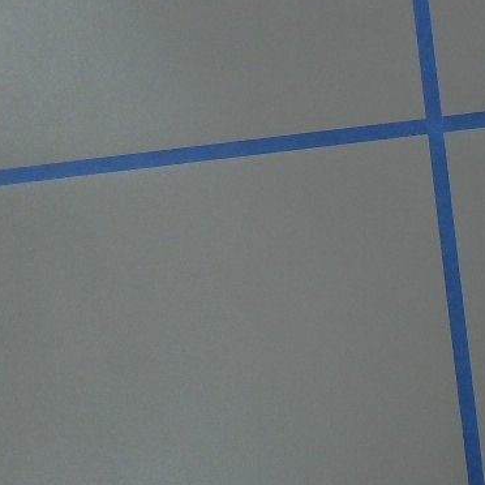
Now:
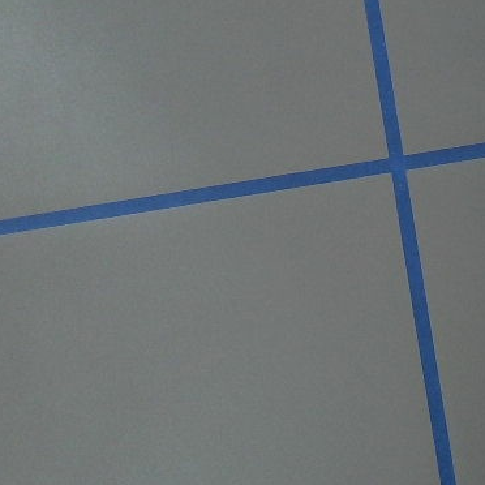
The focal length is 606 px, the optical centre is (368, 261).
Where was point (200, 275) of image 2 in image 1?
[221, 235]
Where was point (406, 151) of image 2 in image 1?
[444, 113]
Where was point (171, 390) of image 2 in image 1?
[187, 354]
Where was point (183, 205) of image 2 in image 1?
[205, 160]
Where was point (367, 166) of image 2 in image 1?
[402, 126]
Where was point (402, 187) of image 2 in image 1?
[438, 149]
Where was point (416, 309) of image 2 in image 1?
[448, 280]
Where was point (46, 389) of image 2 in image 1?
[55, 348]
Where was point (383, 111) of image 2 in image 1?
[422, 68]
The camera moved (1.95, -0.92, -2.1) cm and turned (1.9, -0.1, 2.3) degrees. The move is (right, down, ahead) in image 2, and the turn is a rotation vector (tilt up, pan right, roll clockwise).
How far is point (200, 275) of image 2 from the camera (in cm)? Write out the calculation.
In image 1: (221, 235)
Lens distortion: small
With the camera's turn undone = (221, 235) rotated by (-1.9, 0.1, -2.3) degrees = (222, 261)
Shift in x = 222 − 200 = 22 px
Pixels from centre = 222 − 368 = -146 px
Depth = (focal length × move right − pixels from centre × move ahead) ÷ shift = (606 × 1.95 − (-146) × (-2.1)) ÷ 22 = (1181.7 − 306.6) ÷ 22 = 875.1 ÷ 22 = 39.8 cm
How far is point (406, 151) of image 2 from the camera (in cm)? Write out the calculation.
In image 1: (444, 113)
Lens distortion: small
With the camera's turn undone = (444, 113) rotated by (-1.9, 0.1, -2.3) degrees = (439, 131)
Shift in x = 439 − 406 = 33 px
Pixels from centre = 439 − 368 = 71 px
Depth = (focal length × move right − pixels from centre × move ahead) ÷ shift = (606 × 1.95 − 71 × (-2.1)) ÷ 33 = (1181.7 − (-149.1)) ÷ 33 = 1330.8 ÷ 33 = 40.3 cm
